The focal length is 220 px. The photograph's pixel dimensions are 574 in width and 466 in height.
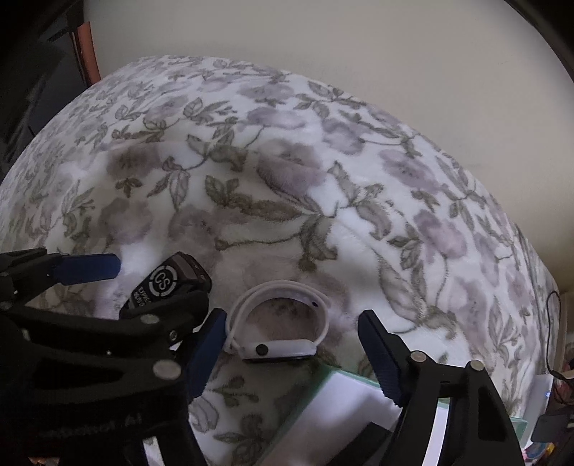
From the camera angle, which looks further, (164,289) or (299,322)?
(299,322)

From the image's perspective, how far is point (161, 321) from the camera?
0.07 meters

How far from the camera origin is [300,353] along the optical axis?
9.8cm

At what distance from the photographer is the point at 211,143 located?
0.574 ft

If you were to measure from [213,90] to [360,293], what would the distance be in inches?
12.16

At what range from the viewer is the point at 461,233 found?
0.18m

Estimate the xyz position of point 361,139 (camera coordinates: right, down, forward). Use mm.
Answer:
(77, -123, 210)

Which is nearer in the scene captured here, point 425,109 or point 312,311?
point 312,311

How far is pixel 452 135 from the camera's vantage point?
0.23m

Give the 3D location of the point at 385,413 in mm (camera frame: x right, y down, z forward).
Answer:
(64, 108, 110)

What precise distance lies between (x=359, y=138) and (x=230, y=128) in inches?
5.42

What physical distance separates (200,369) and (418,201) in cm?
21.6

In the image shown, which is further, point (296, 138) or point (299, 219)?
point (296, 138)

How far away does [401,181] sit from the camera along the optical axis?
0.625ft

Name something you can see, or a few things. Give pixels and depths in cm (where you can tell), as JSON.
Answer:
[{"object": "beige wall", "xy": [323, 53]}, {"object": "teal-rimmed white tray", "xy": [323, 394]}, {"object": "white smartwatch", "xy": [283, 322], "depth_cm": 13.2}]

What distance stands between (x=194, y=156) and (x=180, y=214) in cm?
6.1

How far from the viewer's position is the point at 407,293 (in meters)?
0.14

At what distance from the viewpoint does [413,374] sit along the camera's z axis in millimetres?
64
